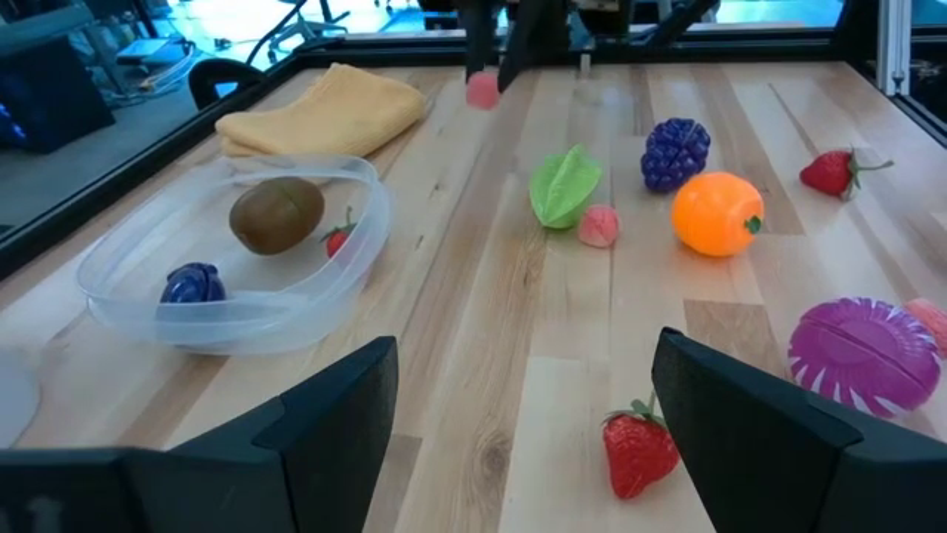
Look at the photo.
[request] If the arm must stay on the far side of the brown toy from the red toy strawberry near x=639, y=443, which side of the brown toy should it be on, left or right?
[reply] left
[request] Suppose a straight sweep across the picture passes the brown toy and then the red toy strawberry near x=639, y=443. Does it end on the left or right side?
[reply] right
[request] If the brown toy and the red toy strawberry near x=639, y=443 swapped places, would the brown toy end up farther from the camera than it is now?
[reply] no
